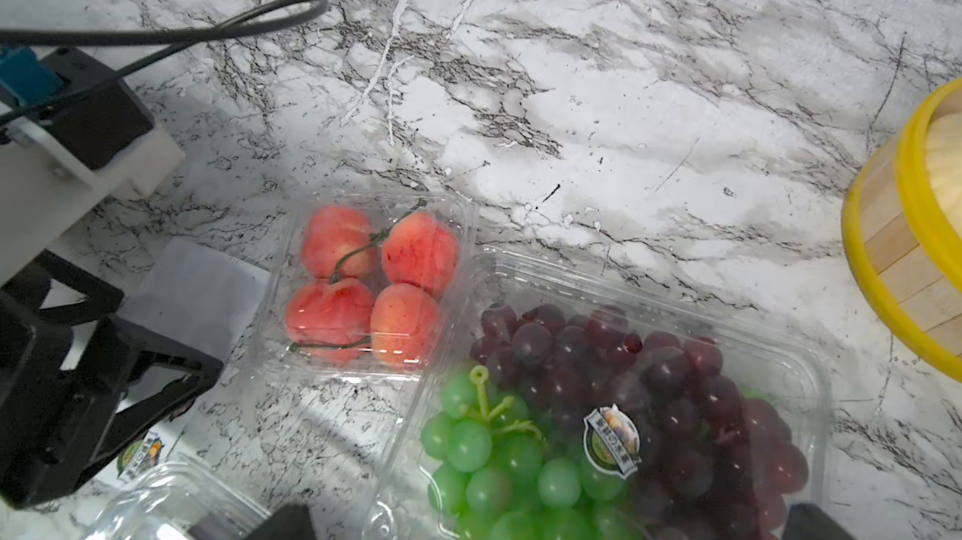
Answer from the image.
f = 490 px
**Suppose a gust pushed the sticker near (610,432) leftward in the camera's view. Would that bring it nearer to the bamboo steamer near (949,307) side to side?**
No.

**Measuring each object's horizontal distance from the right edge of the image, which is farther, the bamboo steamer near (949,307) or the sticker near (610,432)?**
The sticker.

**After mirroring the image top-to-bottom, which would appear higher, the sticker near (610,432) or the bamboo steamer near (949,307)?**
The sticker.

